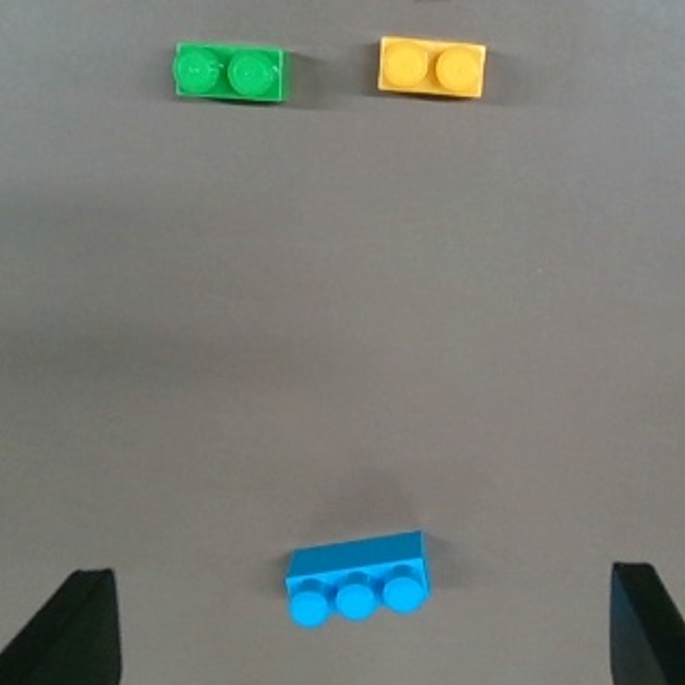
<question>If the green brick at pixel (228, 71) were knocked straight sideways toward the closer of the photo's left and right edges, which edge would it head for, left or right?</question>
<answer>Left</answer>
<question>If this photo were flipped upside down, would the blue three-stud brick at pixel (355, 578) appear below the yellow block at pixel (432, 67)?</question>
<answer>No</answer>
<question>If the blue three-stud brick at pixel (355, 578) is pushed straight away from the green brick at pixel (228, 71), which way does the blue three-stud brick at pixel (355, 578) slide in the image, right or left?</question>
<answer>Right</answer>
